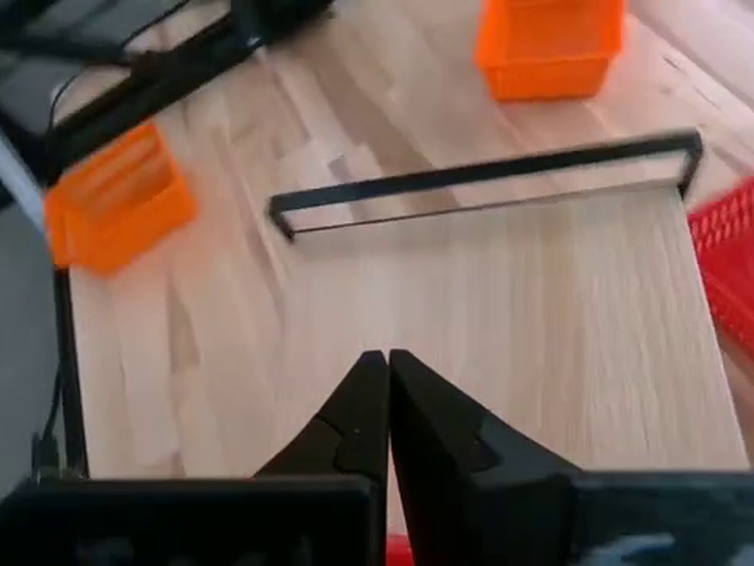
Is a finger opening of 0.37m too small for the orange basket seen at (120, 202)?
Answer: no
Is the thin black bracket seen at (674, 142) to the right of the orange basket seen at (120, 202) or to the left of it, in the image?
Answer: right
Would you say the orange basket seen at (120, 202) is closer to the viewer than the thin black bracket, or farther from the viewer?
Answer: farther
